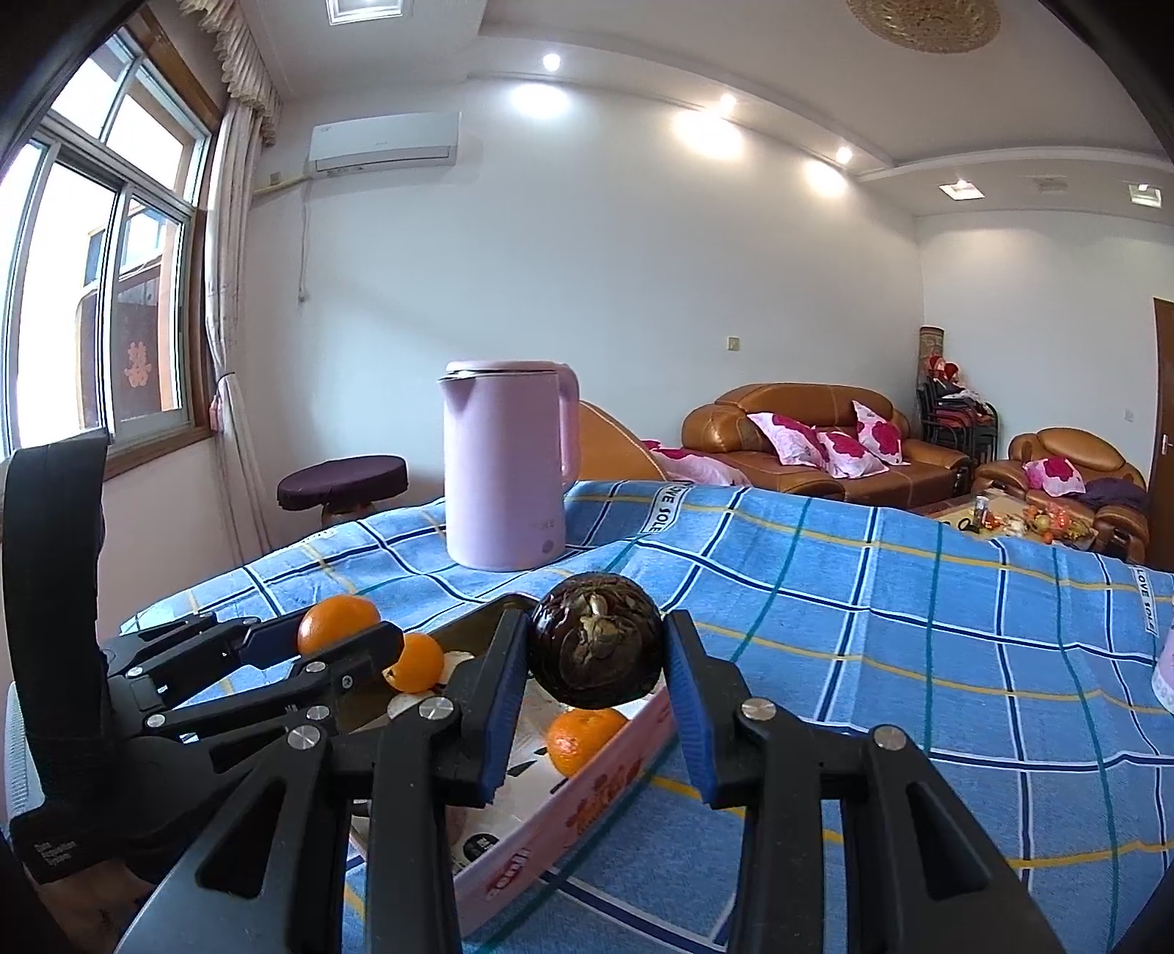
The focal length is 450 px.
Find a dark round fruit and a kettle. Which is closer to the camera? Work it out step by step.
Dark round fruit: pixel (596, 634), depth ≈ 10.4 cm
Kettle: pixel (511, 415), depth ≈ 42.3 cm
Depths: 10.4 < 42.3
Answer: dark round fruit
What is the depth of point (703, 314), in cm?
251.6
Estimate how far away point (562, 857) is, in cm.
16.3
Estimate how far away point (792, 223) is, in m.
2.546
